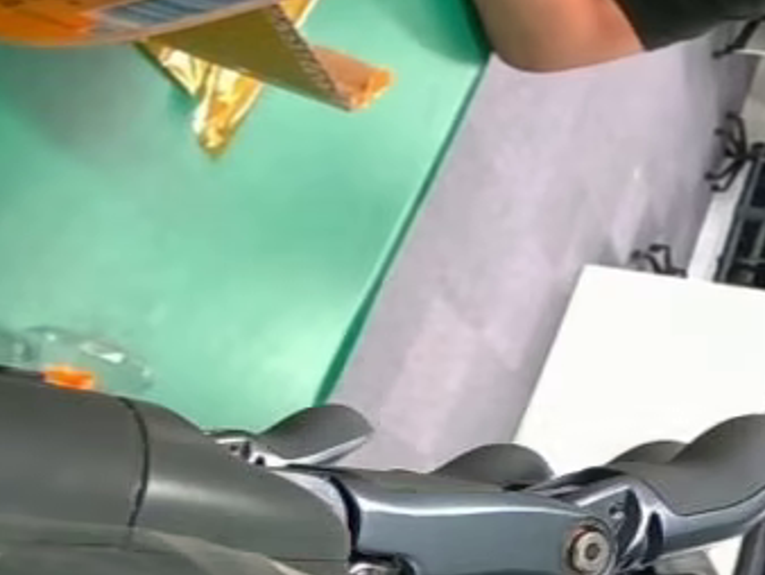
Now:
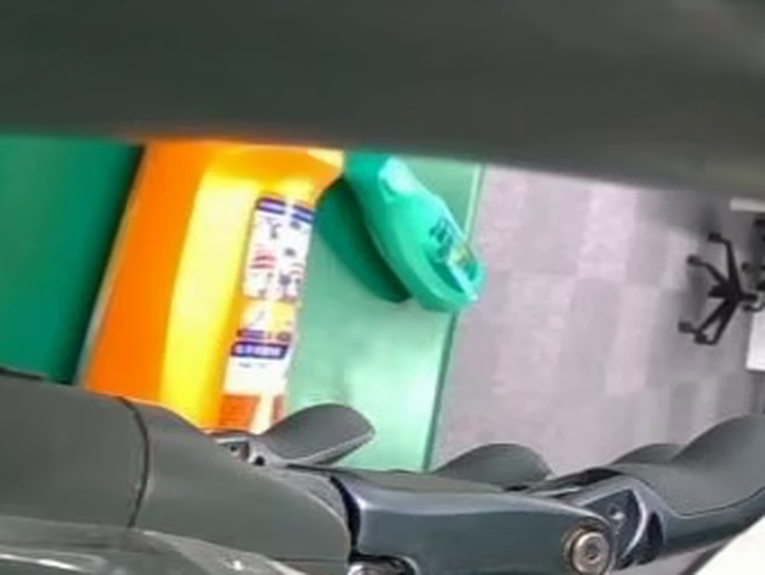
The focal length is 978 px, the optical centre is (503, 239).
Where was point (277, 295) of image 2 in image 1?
out of view
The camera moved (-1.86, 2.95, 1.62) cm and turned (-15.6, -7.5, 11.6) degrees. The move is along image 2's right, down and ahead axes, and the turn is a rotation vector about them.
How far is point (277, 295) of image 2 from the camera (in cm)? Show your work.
Same point in image 1: out of view, so can't triangulate
Depth ≈ 24.4 cm
